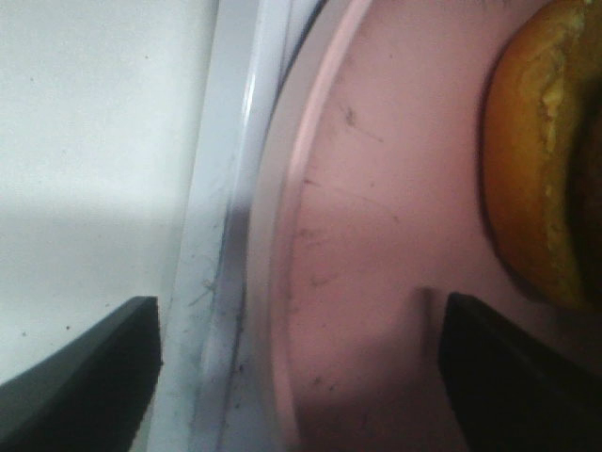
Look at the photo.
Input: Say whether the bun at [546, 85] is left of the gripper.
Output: no
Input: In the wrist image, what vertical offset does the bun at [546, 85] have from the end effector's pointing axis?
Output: up 5.7 centimetres
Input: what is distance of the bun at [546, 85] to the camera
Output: approx. 12.8 centimetres
